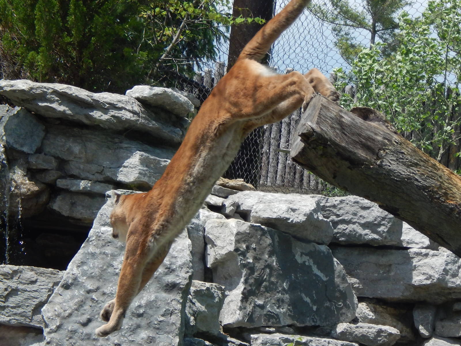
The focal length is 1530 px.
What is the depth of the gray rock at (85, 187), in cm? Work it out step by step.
Endpoints: (56, 182), (113, 189)
Physical span ≈ 35.4 cm
Apparent span = √((113 - 56)² + (189 - 182)²) = 57 px
Depth = focal length · physical span / apparent span = 1530 · 35.4 / 57 = 950.2 cm
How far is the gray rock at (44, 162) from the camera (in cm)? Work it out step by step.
Endpoints: (27, 160), (58, 162)
Physical span ≈ 18.7 cm
Apparent span = √((58 - 27)² + (162 - 160)²) = 31 px
Depth = focal length · physical span / apparent span = 1530 · 18.7 / 31 = 922.9 cm
